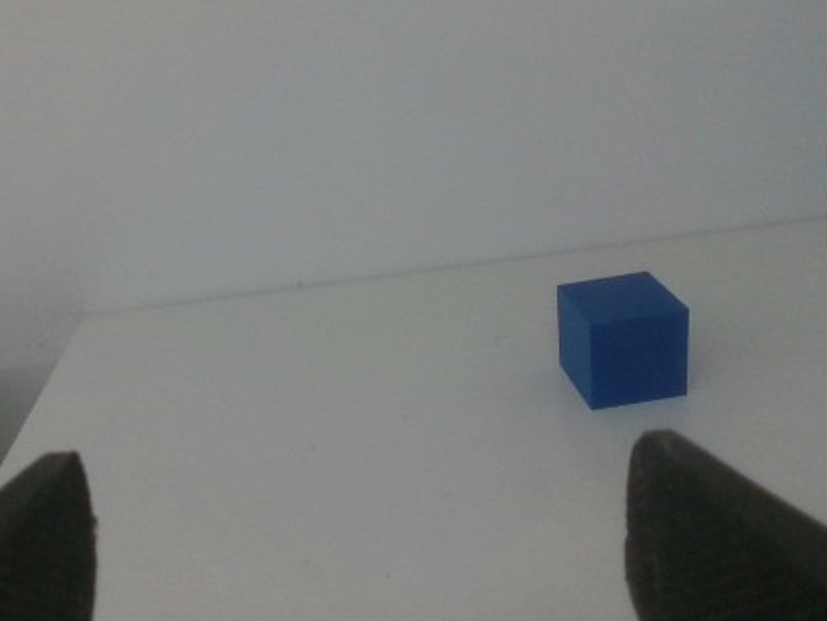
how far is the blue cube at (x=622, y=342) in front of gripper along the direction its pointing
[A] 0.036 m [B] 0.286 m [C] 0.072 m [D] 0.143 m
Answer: B
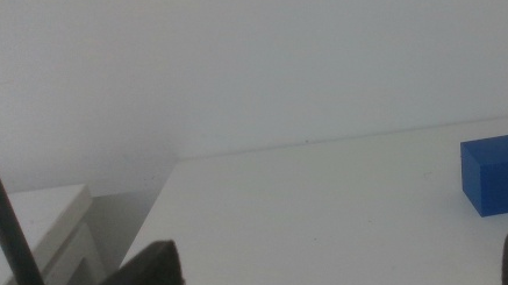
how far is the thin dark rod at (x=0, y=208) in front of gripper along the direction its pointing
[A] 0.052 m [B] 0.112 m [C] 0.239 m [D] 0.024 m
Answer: C
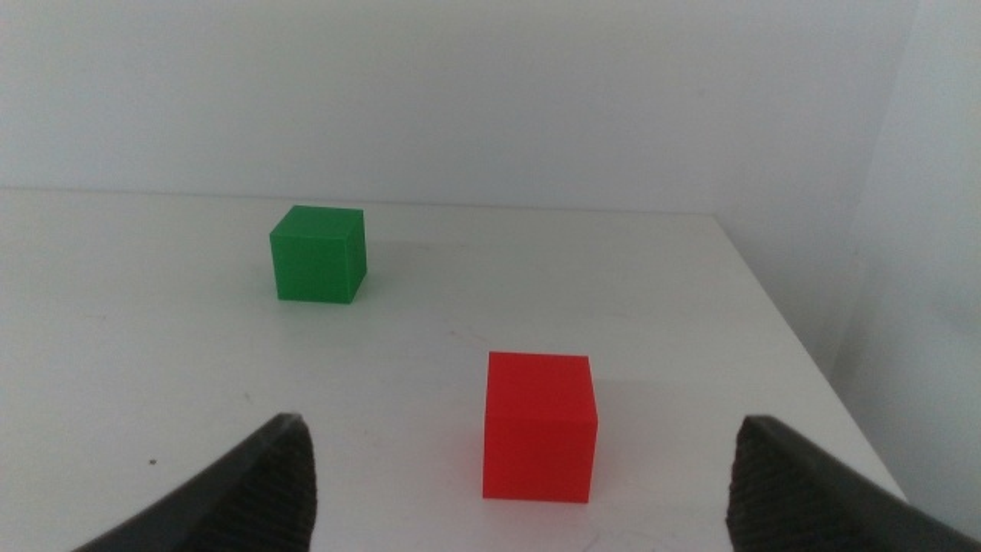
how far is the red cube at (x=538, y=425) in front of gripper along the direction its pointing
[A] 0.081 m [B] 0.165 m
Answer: B
